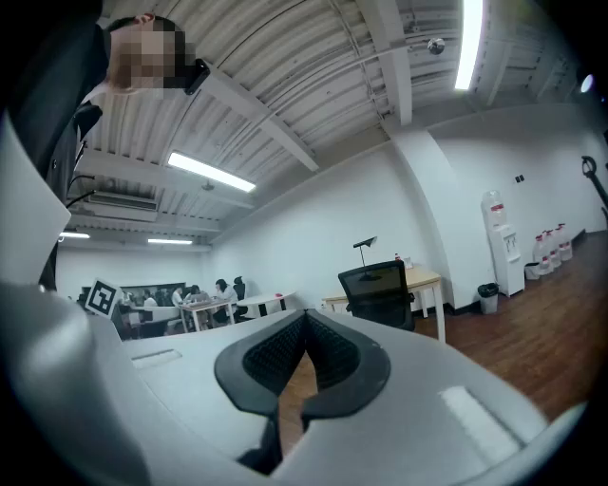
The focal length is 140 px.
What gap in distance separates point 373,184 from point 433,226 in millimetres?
1071

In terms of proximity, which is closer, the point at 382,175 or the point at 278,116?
the point at 278,116

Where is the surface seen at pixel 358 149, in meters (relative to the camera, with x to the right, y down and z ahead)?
(0.892, -1.516, 2.122)

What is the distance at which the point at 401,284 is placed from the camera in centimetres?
90.5

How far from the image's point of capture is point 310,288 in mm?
2544

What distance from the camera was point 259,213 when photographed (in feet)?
11.039

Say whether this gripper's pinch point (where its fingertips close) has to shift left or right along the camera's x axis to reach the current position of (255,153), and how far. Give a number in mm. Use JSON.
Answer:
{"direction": "left", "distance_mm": 864}

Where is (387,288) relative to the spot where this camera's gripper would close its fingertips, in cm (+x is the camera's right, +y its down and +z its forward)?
(61.4, 31.8, 85.1)

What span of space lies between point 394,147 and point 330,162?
3.706 feet

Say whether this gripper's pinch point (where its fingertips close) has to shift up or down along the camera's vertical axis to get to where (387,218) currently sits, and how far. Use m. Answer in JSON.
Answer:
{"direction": "up", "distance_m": 0.348}

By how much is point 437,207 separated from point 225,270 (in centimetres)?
515.6

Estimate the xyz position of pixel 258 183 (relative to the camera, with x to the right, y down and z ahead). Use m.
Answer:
(-1.057, -1.237, 3.012)

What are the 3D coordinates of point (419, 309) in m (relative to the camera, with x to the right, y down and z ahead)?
(1.603, 1.009, 1.588)

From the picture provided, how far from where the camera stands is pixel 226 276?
13.345ft

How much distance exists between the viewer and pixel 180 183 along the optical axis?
6.535ft

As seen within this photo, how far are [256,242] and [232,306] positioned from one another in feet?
5.176

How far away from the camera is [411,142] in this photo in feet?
5.079

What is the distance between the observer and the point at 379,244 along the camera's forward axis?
1990 millimetres

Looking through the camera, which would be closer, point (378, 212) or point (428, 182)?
point (428, 182)

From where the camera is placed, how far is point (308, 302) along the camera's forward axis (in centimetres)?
254.9

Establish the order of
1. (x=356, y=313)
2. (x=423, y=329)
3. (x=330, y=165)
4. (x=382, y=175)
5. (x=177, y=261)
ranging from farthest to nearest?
1. (x=177, y=261)
2. (x=330, y=165)
3. (x=382, y=175)
4. (x=423, y=329)
5. (x=356, y=313)

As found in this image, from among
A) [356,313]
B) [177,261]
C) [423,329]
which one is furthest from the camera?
[177,261]

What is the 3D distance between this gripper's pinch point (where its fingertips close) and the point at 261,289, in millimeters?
3460

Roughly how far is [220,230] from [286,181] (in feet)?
9.235

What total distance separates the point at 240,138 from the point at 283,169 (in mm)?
1109

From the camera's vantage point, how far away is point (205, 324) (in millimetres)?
2722

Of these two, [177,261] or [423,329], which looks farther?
[177,261]
